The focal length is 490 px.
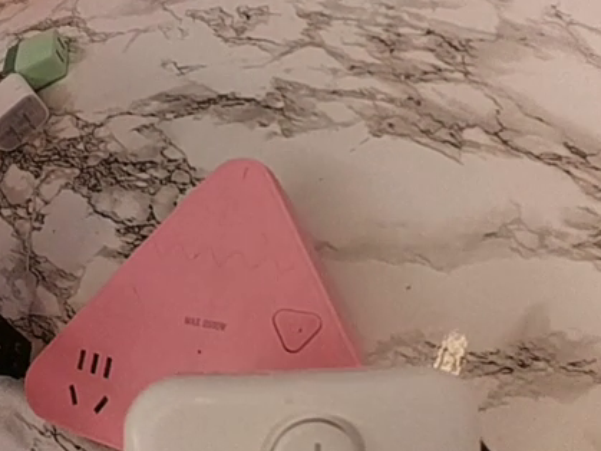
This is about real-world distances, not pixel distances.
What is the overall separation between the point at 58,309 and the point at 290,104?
0.16 meters

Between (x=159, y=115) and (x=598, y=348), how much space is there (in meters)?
0.26

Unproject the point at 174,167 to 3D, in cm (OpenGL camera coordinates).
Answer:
(-6.7, 3.1, -25.7)

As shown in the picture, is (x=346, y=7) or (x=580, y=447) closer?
(x=580, y=447)

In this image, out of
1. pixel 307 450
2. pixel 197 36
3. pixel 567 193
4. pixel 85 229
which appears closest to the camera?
pixel 307 450

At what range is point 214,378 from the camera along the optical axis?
71mm

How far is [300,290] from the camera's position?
0.16m

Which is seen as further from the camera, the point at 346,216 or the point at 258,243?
the point at 346,216

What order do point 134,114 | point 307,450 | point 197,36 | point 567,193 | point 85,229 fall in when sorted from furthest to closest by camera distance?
point 197,36 → point 134,114 → point 85,229 → point 567,193 → point 307,450

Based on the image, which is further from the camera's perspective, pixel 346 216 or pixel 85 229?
pixel 85 229

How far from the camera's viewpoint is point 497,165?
0.22 meters

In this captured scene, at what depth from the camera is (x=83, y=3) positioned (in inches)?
15.11

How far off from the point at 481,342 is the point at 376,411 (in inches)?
5.09

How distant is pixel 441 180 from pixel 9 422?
9.32 inches

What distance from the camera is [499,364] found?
0.18m

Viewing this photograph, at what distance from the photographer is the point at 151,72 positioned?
30.4 cm

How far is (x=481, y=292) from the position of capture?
0.19m

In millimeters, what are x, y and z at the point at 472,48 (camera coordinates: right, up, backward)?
(101, 103, -266)

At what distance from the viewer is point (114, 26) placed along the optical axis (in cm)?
34.9

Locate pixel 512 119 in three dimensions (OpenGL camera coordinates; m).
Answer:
(0.109, 0.054, -0.234)

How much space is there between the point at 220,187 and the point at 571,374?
0.507 ft

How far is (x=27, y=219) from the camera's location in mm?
260

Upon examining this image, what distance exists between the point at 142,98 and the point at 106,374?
0.609 ft
